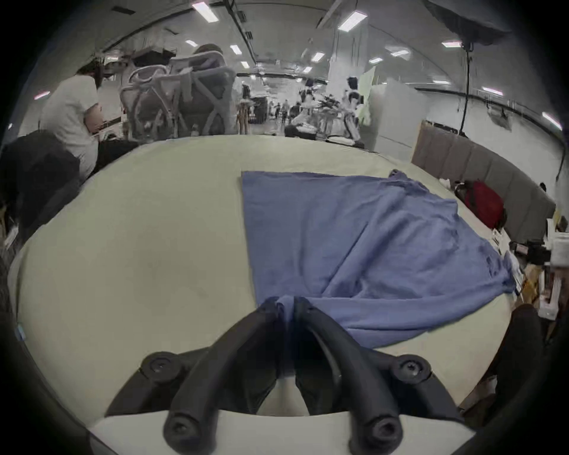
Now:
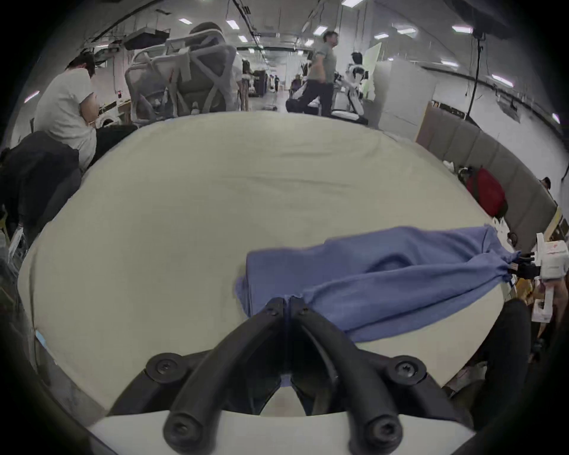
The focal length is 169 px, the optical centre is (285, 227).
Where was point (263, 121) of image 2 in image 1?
[262, 144]
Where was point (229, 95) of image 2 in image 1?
[228, 119]
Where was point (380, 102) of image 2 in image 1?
[375, 127]
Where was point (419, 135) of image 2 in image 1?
[414, 156]
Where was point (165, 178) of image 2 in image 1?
[161, 193]
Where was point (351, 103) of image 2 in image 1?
[347, 128]
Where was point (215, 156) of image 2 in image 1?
[212, 175]
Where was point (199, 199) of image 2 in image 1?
[192, 215]
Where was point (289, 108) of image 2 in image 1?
[288, 134]
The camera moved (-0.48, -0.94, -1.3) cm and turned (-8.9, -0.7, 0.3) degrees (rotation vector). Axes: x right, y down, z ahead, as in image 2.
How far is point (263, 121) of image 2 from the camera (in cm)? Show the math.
In image 1: (262, 144)
Lens distortion: too large to triangulate
Depth by eye ≈ 61.6 cm
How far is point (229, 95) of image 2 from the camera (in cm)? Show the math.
In image 1: (228, 119)
Lens distortion: too large to triangulate
Depth by eye ≈ 85.5 cm
